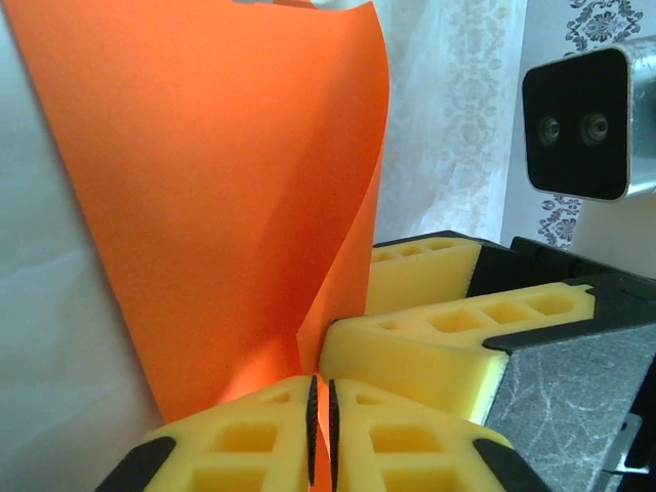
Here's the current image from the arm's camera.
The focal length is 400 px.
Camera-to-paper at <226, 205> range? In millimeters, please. around 91 millimetres
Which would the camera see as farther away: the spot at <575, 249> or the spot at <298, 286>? the spot at <575, 249>
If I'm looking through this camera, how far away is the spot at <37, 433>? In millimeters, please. around 68 millimetres
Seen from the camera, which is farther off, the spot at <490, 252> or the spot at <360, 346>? the spot at <490, 252>
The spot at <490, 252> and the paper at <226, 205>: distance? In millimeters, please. around 96 millimetres
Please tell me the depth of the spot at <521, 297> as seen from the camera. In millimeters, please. around 96 millimetres
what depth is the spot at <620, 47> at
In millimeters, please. around 103 millimetres
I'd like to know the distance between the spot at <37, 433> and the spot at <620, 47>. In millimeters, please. around 155 millimetres
